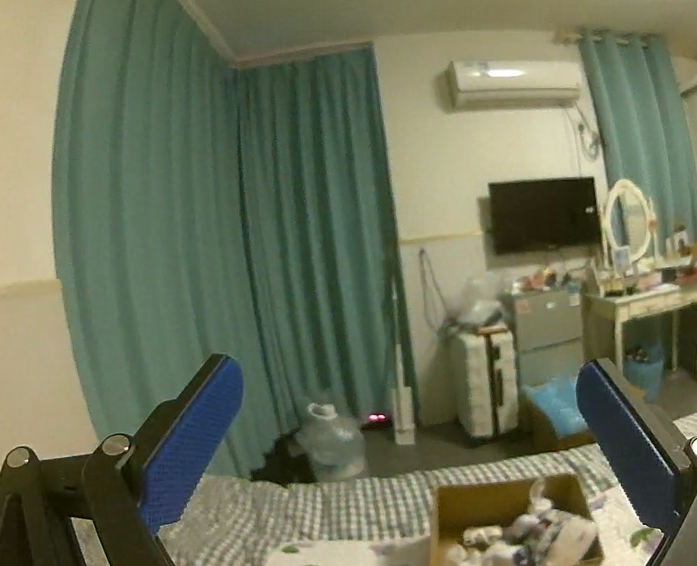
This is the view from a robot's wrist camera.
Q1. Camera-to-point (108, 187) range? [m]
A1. 1.13

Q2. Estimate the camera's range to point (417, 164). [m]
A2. 2.34

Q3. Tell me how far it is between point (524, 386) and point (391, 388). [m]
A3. 0.84

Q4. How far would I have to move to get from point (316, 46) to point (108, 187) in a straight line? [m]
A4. 1.85

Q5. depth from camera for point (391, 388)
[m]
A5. 2.44

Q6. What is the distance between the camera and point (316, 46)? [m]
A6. 2.37

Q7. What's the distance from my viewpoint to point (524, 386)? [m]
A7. 1.90

